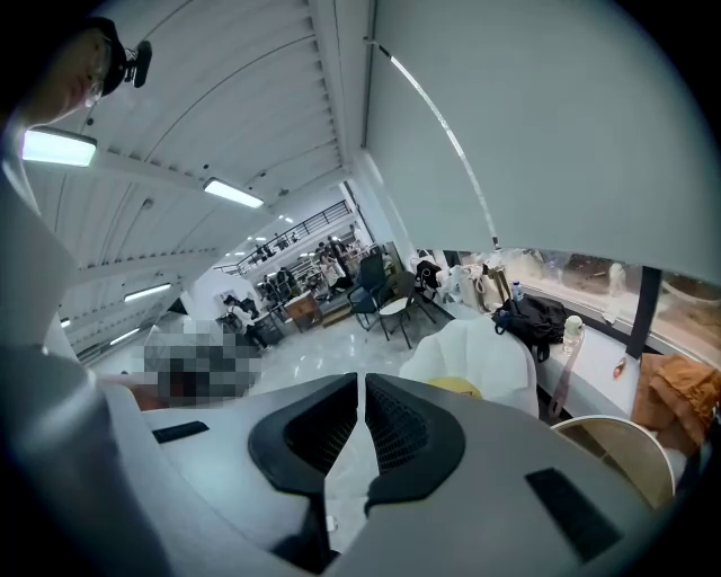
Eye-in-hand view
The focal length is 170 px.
Q1. When you look at this picture and think about how far things are from the camera, which would you say is nearer, the surface at (448, 167) or the surface at (245, 239)? Tell me briefly.
A1. The surface at (448, 167) is the nearer one.

Q2. When you look at this picture and think about how far things are from the camera, which would you say is nearer, the surface at (386, 284) or the surface at (426, 346)? Tell me briefly.
A2. The surface at (426, 346) is the nearer one.

Q3. When you look at this picture and think about how far things are from the camera, which would you say is nearer, the surface at (437, 285) or the surface at (296, 338)? Tell me briefly.
A3. The surface at (437, 285) is the nearer one.

Q4. How far apart, point to point, are the surface at (245, 239) and the surface at (273, 187)? Tell me briefly.
A4. Close to 1.61 metres.

Q5. Distance, the surface at (426, 346) to the surface at (296, 338)? Tell me briefly.
A5. Close to 3.21 metres.

